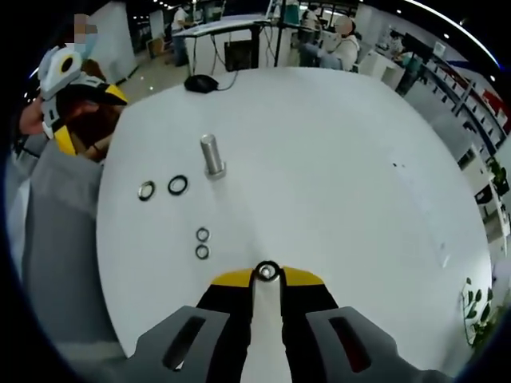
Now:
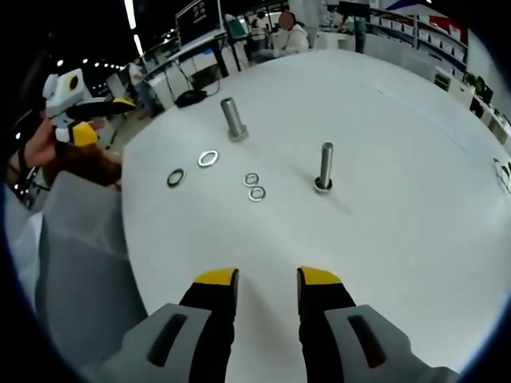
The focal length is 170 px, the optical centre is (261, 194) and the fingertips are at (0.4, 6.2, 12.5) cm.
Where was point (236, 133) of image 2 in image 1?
[212, 171]
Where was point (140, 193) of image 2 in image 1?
[115, 187]
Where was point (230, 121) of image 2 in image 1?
[208, 160]
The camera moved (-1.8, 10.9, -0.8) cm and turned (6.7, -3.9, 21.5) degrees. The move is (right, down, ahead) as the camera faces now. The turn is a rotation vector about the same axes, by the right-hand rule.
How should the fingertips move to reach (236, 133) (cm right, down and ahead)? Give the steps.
Match in image 1: (212, 171)
Lens distortion: small
Without the rotation = (212, 171) rotated by (-6.7, 3.9, -21.5) degrees = (223, 208)
Parallax in y = 208 - 133 = 75 px
Pixels from centre = 208 - 194 = 14 px
Depth = (focal length * move down - pixels from centre * move ahead) / parallax = (170 * 10.9 - 14 * (-0.8)) / 75 = (1853 - (-11.2)) / 75 = 1864.2 / 75 = 24.9 cm
Right of the camera: about -3.9 cm
Down from the camera: about -9.5 cm
From the fingertips = (right, down, depth) - fingertips = (-3.9, -9.5, 24.9) - (0.4, 6.2, 12.5) = (-4.3, -15.7, 12.4) cm
If I closed now, would that point be between the fingertips? no
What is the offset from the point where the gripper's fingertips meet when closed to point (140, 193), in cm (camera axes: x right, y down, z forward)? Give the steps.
Match in image 1: (115, 187)
Lens distortion: too large to triangulate
Estimated depth: about 24.1 cm
Right of the camera: about -21.3 cm
Down from the camera: about -0.3 cm
From the fingertips = (right, down, depth) - fingertips = (-21.3, -0.3, 24.1) - (0.4, 6.2, 12.5) = (-21.7, -6.5, 11.6) cm
If I closed now, would that point be between the fingertips? no
